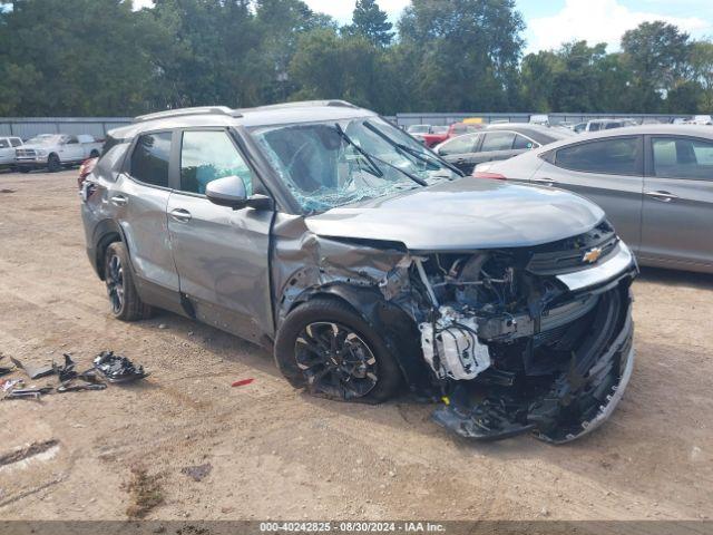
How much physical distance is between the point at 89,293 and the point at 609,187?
5.67 meters

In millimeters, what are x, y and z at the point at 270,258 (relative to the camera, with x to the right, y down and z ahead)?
(-562, -62, 4211)

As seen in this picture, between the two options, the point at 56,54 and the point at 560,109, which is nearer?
the point at 56,54

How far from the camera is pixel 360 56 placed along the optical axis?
65375 millimetres

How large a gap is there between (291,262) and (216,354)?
1.44m

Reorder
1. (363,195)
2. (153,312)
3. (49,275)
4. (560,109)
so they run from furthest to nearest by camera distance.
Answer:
(560,109) → (49,275) → (153,312) → (363,195)

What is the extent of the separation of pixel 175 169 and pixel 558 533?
12.4 feet

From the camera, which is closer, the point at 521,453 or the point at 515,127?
the point at 521,453

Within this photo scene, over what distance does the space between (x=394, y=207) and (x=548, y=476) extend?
1.77 m

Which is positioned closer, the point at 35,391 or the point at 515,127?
the point at 35,391

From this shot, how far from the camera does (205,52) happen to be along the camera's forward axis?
187 ft

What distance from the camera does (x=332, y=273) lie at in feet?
12.9

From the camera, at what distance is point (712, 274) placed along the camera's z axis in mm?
6594

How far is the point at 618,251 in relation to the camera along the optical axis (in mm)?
4125

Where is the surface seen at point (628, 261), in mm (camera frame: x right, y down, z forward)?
(1686, -38, 4004)

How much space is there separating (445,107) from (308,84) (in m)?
15.0

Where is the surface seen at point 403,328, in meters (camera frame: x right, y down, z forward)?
(0.27, 0.34, 3.67)

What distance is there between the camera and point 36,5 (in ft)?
133

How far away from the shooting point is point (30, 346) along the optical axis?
217 inches

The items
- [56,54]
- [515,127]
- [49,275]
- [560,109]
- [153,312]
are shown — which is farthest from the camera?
[560,109]

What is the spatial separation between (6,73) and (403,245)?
43149 millimetres

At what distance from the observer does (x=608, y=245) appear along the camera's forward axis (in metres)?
4.04

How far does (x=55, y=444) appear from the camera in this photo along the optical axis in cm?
387
